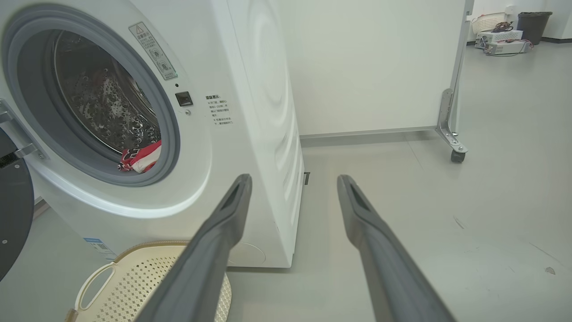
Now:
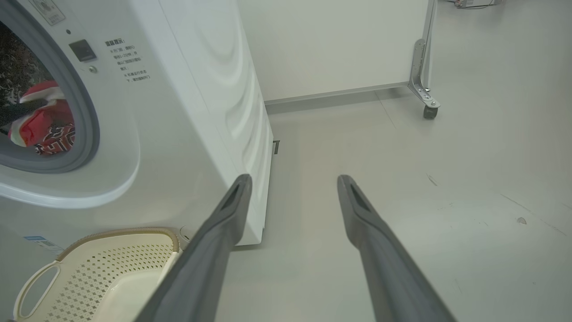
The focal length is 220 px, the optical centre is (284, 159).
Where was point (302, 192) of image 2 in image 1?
[331, 223]
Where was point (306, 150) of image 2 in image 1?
[335, 184]
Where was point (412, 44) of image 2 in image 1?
[439, 93]
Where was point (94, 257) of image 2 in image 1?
[142, 263]
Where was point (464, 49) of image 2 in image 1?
[494, 96]
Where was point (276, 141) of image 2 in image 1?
[307, 173]
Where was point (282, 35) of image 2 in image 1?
[319, 80]
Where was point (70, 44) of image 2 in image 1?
[176, 94]
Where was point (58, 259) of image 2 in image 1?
[115, 261]
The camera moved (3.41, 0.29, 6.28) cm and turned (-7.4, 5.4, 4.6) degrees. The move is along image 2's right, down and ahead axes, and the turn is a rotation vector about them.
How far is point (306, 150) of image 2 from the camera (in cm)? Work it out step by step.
Match in image 1: (335, 184)
Lens distortion: small
With the camera's turn undone = (335, 184) rotated by (7.4, -5.4, -4.6) degrees = (314, 152)
Disparity in x = 314 - 306 = 8 px, too small to triangulate
Estimated depth ~ 72.2 cm
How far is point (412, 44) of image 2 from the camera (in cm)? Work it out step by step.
Match in image 1: (439, 93)
Lens distortion: small
With the camera's turn undone = (439, 93) rotated by (7.4, -5.4, -4.6) degrees = (410, 54)
Disparity in y = 54 - 44 = 10 px
Pixels from centre = 54 - 159 = -105 px
Depth = (focal length * move down - pixels from centre * move ahead) / disparity = (220 * 0.29 - (-105) * 6.28) / 10 = (63.8 - (-659.4)) / 10 = 723.2 / 10 = 72.3 cm
